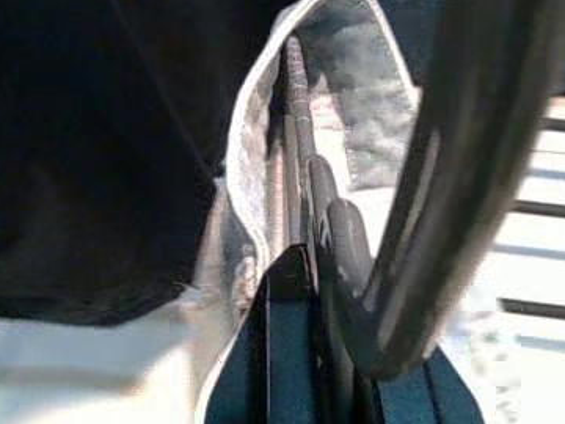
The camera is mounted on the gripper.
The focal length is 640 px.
1. Estimate depth: the surface at column 341, row 382.
Options: 0.075m | 0.034m
0.075m
2. what is distance of the surface at column 383, row 416 to the camera
Options: 0.110m | 0.071m | 0.045m
0.071m
3. Can you see whether the surface at column 3, row 405 or the surface at column 390, row 148 is farther from the camera?
Options: the surface at column 3, row 405 | the surface at column 390, row 148
the surface at column 3, row 405
